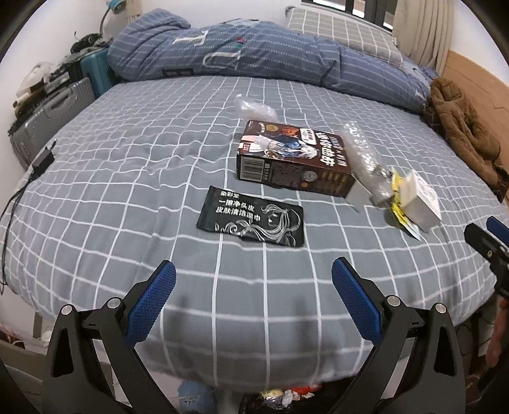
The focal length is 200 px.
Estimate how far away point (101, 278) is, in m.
0.157
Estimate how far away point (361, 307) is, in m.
0.072
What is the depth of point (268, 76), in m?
0.643
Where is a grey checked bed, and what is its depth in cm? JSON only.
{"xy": [127, 197], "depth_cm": 22.4}
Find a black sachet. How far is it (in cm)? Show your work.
Pixel: (251, 220)
Endpoints: (202, 207), (304, 230)
Size in pixels = sqrt((304 - 202)^2 + (230 - 207)^2) = 105 px
Actual size: about 11.9 cm
Depth = focal length * actual size / size in pixels = 200 * 11.9 / 105 = 22.7 cm
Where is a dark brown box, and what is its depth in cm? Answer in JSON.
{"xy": [294, 158], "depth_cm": 22.8}
